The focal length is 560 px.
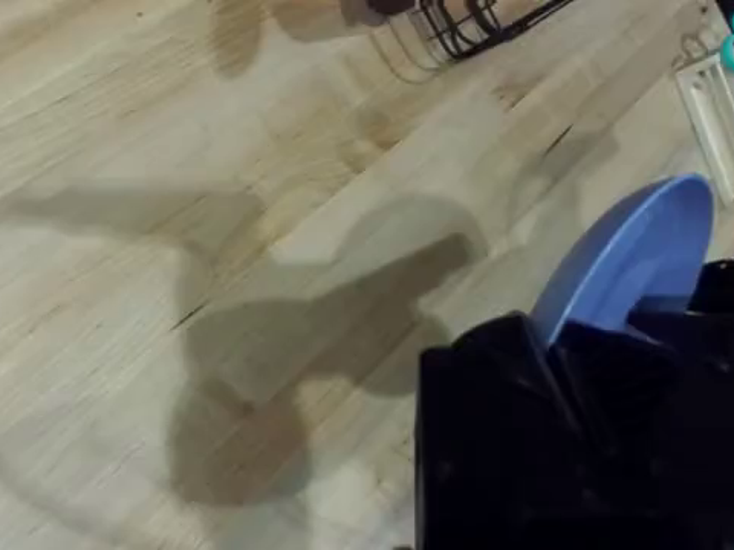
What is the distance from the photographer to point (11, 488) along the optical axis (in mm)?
387

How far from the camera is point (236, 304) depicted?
447 millimetres

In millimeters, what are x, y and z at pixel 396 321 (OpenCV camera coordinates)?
(27, 42, 498)

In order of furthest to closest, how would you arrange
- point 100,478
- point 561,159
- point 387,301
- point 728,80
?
point 728,80, point 561,159, point 387,301, point 100,478

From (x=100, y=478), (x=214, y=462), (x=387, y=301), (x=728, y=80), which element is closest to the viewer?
(x=100, y=478)

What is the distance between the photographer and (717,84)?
634 mm

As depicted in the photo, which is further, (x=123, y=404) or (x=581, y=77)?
(x=581, y=77)

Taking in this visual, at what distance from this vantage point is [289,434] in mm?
457

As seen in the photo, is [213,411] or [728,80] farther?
[728,80]

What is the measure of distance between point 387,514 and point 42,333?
30.6 cm

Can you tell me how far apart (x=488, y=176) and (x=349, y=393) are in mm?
249

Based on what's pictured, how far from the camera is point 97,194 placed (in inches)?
16.38

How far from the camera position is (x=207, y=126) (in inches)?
17.58

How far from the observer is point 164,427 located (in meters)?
0.42

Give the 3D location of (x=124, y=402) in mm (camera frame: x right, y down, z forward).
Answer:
(-173, 92, 414)

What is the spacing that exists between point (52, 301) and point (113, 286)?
39 mm

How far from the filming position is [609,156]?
0.61 metres

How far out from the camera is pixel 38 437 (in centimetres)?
39.5

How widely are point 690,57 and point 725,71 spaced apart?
57 millimetres

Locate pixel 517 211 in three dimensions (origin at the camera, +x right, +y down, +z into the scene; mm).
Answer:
(153, -64, 555)

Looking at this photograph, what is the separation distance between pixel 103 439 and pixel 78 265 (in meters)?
0.12

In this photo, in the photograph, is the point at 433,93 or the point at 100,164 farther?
the point at 433,93

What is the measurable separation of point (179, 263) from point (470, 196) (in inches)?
10.63
